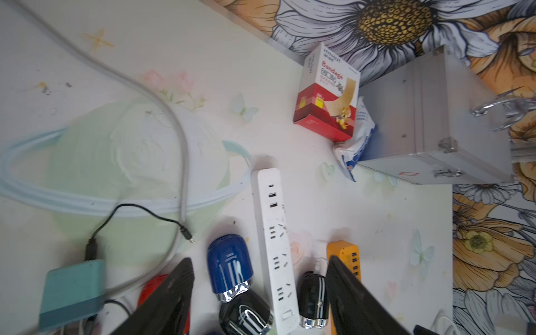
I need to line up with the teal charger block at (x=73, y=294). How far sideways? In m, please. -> left: 0.176 metres
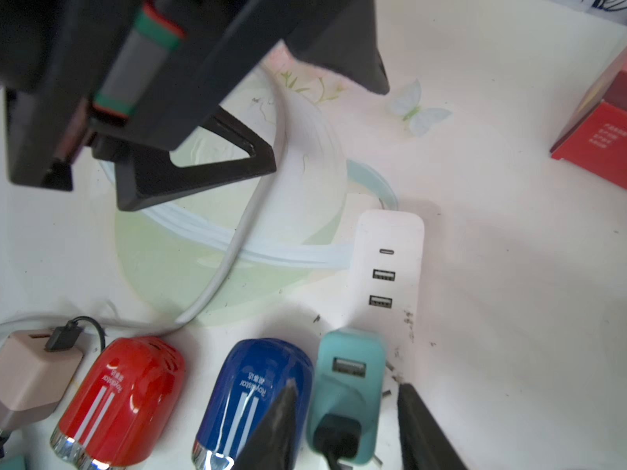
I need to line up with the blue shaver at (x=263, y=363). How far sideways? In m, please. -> left: 0.047 metres
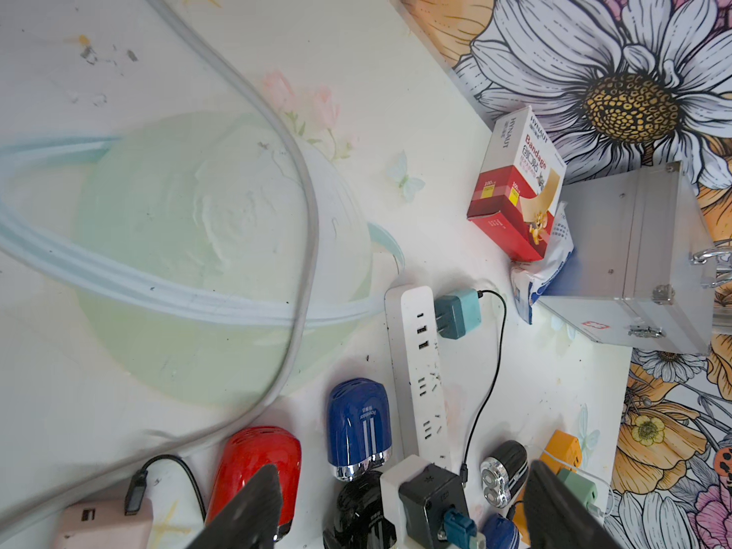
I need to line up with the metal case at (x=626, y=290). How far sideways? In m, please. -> right: 0.247 metres
